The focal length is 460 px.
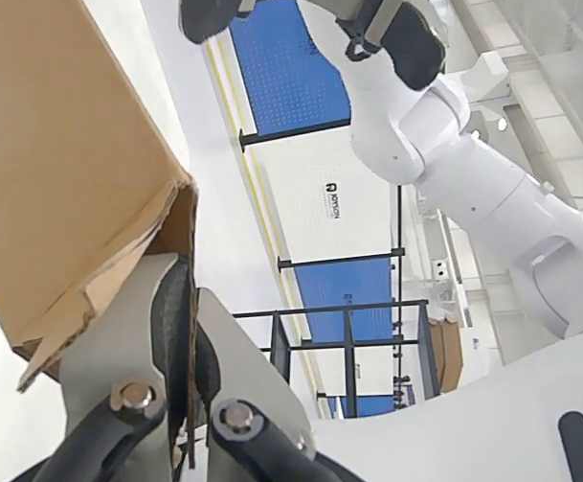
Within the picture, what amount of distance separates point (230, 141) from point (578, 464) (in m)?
3.161

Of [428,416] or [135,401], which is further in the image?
[428,416]

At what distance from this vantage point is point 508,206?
57.7 cm

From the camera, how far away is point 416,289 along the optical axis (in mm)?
4804

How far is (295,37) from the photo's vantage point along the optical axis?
3.179m

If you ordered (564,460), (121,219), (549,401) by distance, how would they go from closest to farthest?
(121,219) < (564,460) < (549,401)

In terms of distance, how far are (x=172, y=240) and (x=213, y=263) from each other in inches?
100.70

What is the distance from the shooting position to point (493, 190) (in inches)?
22.49

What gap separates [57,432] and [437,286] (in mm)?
4811

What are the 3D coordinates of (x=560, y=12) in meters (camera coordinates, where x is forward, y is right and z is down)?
(5.368, 2.694, -2.293)

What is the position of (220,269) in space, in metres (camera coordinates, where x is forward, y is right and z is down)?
(2.771, -0.424, 0.171)

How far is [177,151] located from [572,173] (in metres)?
5.162

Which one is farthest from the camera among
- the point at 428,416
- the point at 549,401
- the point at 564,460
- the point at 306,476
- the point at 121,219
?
the point at 428,416

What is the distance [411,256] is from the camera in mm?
4755

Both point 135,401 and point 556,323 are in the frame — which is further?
point 556,323

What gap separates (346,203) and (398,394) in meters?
1.864

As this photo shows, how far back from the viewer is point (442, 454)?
18.47 inches

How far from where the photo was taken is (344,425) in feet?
1.865

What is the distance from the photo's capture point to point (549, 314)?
23.38 inches

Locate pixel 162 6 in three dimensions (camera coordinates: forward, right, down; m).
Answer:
(2.384, -0.657, -1.208)

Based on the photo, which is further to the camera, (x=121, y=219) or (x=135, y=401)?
(x=121, y=219)

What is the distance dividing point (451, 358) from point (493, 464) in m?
1.739

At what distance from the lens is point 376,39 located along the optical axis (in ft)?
0.814
